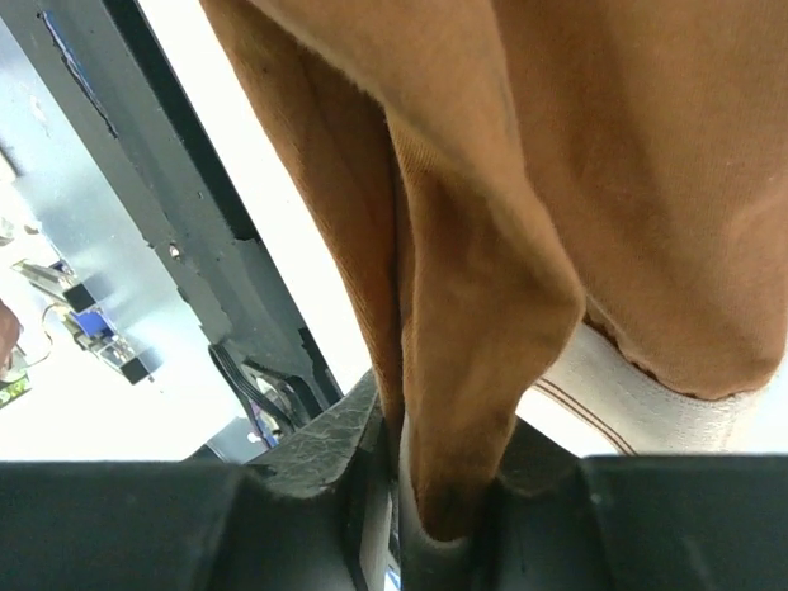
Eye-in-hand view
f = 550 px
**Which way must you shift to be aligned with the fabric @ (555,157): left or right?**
right

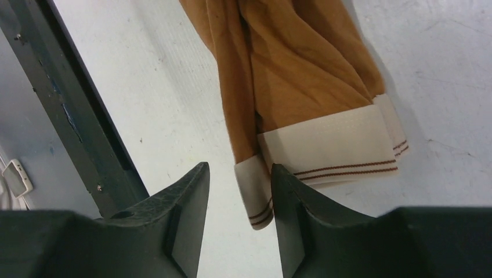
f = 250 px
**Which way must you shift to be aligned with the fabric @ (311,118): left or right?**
right

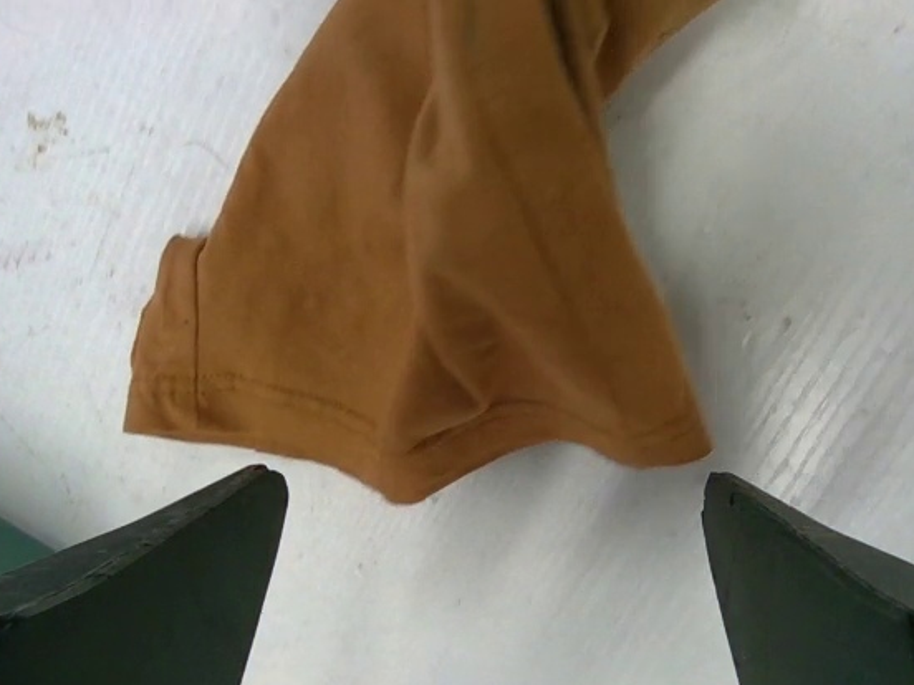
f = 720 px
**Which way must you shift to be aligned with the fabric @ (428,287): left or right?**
left

